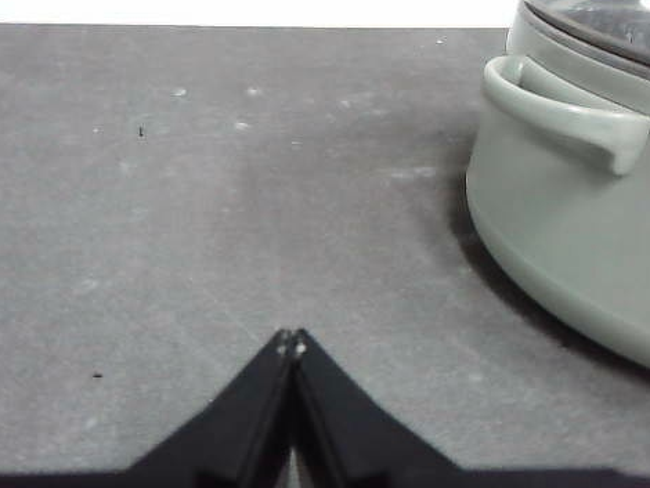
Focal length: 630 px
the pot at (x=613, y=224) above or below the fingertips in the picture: above
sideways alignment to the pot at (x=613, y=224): right 12.9 cm
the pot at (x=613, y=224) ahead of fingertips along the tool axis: 12.1 cm
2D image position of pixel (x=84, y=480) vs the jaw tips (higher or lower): lower
